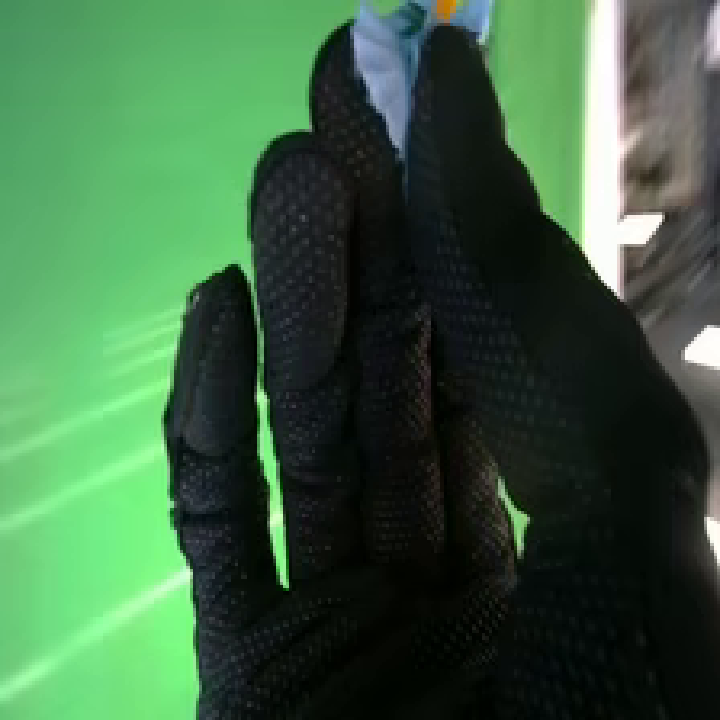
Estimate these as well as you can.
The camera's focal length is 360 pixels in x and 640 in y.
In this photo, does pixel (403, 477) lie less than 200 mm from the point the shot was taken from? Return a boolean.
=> True
